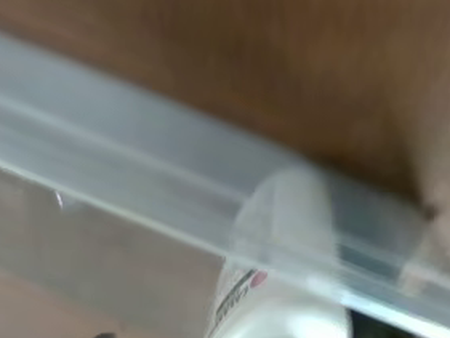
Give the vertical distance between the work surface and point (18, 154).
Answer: 0.0 cm
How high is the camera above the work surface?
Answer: 20.0 cm
